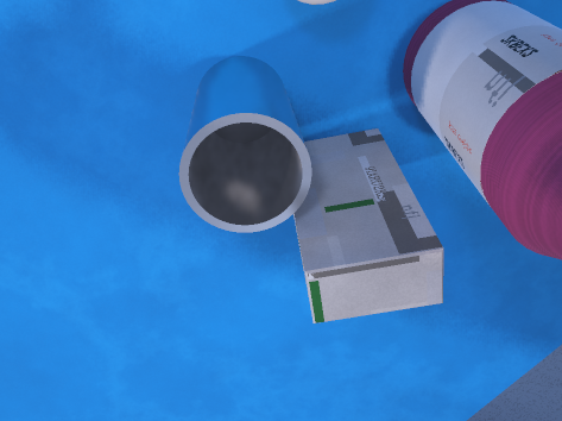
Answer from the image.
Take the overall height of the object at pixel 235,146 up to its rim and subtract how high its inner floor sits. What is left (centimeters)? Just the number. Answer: 7
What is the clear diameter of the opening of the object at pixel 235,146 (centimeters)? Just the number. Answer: 4
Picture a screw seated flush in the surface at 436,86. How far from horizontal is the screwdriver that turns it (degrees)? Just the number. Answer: 0
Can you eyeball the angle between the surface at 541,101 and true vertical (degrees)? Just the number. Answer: 0
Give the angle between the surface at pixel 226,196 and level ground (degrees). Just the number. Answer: 88
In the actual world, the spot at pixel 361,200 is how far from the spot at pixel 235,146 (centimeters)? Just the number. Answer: 8
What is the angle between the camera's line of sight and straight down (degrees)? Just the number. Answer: 31
